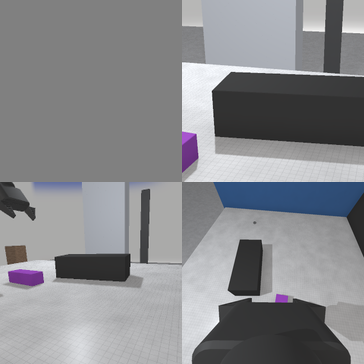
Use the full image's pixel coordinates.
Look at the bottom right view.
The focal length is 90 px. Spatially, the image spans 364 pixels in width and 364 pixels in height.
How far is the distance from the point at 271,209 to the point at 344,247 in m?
0.55

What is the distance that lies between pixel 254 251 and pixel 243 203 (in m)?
0.50

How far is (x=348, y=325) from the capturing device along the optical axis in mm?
325

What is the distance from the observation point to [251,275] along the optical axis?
0.33 m

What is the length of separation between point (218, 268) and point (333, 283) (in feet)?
1.74

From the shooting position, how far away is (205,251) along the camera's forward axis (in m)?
0.48

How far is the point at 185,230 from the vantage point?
1479mm

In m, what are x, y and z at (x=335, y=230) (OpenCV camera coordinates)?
(0.393, -0.272, 0.575)

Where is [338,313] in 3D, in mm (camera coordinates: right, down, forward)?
(248, 153, 344)

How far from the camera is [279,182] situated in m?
0.53

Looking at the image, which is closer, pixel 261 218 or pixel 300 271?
pixel 300 271

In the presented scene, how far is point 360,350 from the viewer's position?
292 millimetres

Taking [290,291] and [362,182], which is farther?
[362,182]

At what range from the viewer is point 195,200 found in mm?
1951

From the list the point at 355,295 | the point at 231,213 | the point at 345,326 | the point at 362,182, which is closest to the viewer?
the point at 345,326

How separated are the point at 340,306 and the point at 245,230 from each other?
62.5 cm

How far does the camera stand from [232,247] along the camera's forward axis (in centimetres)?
49.7
